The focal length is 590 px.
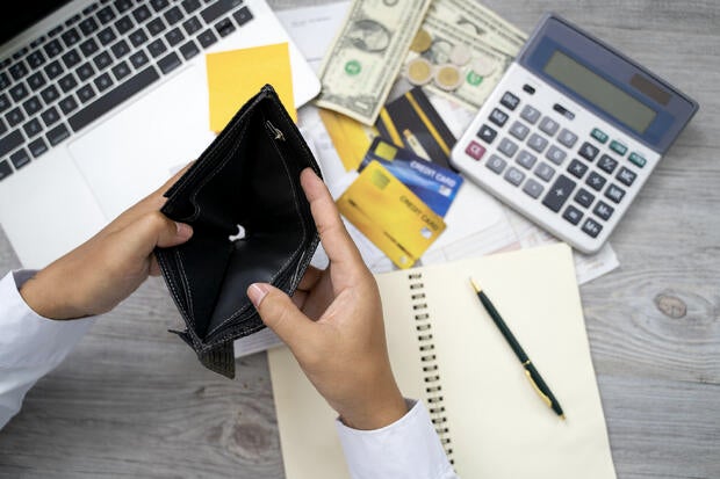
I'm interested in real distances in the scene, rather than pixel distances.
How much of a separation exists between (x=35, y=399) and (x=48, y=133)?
0.29m

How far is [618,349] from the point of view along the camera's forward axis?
2.08ft

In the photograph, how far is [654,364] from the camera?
0.63 meters

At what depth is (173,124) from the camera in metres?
0.64

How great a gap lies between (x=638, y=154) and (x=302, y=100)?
0.36m

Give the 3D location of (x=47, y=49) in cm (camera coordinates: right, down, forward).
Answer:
(-33, -20, 63)

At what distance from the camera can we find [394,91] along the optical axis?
2.19 ft

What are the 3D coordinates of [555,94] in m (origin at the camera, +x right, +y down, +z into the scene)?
(0.21, -0.16, 0.64)

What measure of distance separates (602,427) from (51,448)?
1.92 feet

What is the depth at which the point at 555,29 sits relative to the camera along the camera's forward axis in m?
0.64

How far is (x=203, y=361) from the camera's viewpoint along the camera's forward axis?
48cm

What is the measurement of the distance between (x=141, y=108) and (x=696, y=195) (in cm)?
61

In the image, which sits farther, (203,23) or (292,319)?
(203,23)

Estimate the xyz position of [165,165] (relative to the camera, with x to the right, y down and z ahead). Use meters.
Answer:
(-0.21, -0.08, 0.63)

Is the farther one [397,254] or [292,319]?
[397,254]

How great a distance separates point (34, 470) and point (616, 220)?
673mm

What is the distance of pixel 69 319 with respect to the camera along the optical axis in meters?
0.58

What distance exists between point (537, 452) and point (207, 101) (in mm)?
509

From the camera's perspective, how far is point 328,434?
2.03ft

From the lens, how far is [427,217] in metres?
0.64
